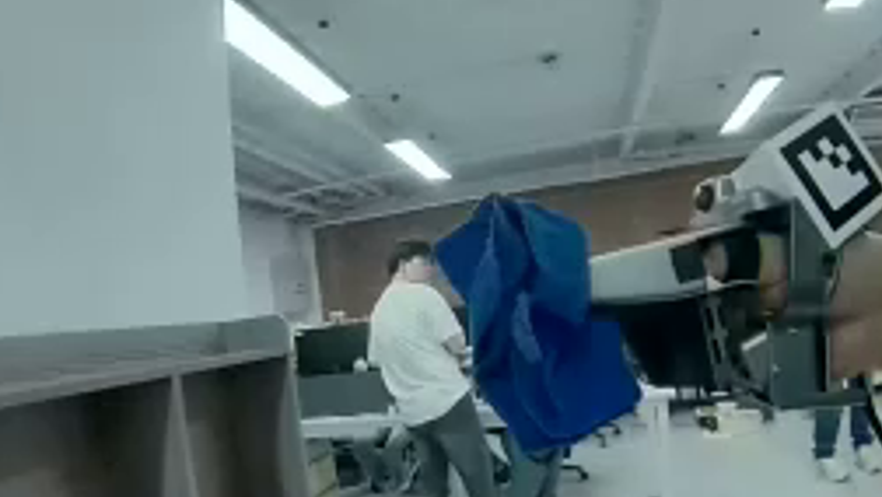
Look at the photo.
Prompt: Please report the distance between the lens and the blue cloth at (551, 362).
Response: Approximately 25.5 cm.

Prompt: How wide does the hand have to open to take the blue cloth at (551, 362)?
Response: 5.9 cm or so.

